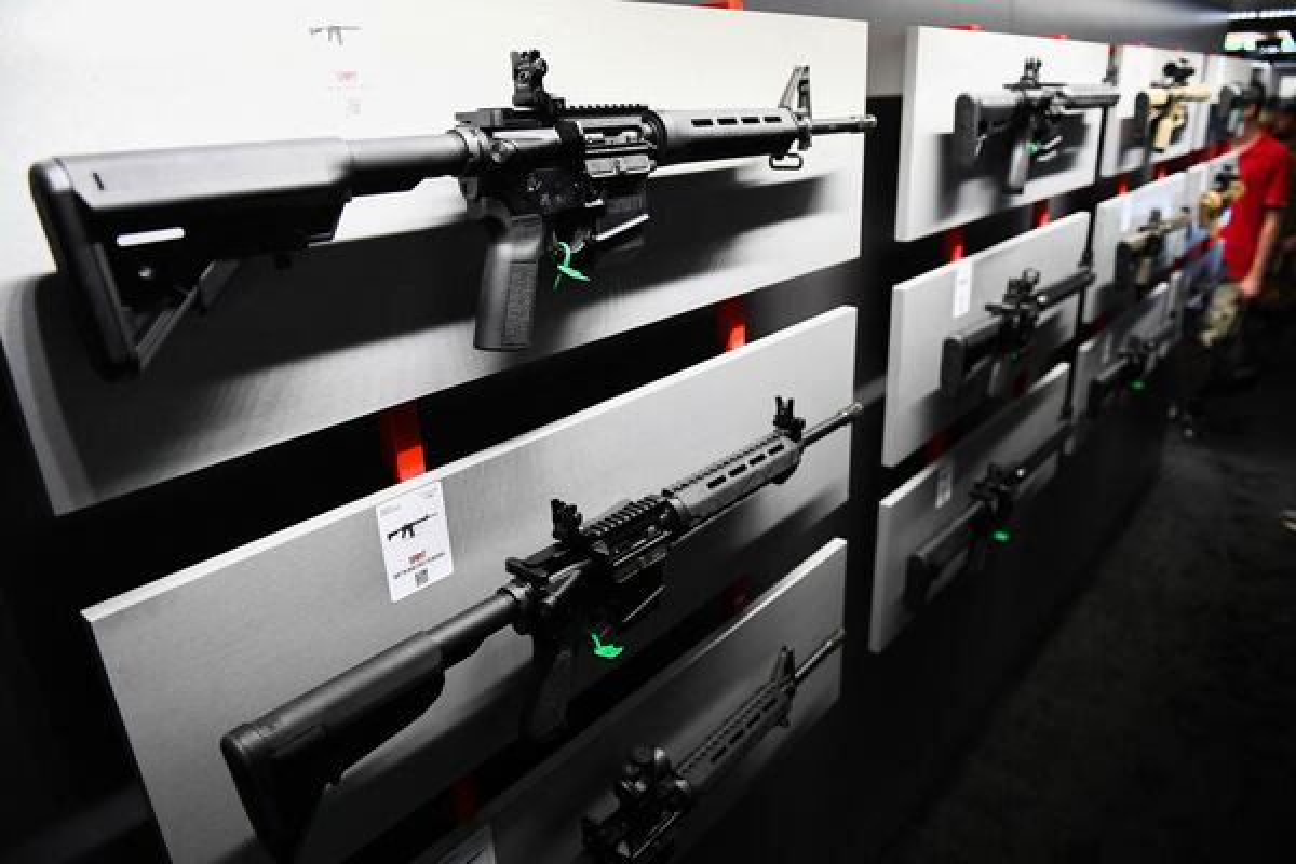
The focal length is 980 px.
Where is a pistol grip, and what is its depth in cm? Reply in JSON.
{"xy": [510, 284], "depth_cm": 84.7}
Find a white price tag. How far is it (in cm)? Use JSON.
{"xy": [413, 541], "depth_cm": 89.0}
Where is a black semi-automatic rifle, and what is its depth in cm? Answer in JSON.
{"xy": [309, 182], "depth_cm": 70.0}
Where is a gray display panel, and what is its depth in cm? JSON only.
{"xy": [951, 495], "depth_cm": 178.2}
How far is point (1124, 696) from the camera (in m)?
2.26
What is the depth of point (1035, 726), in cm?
219.1
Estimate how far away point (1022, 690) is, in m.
2.31
